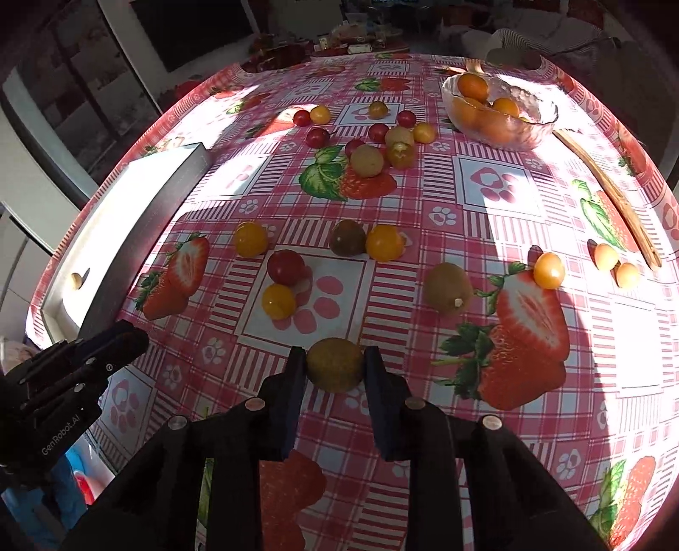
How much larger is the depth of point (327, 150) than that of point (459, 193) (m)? 0.058m
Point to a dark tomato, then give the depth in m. (348, 237), 0.148m
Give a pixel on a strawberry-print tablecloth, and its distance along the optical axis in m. (500, 191), 0.160m
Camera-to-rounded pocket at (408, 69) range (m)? I can't see the rounded pocket here.
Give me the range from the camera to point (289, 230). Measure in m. 0.182m
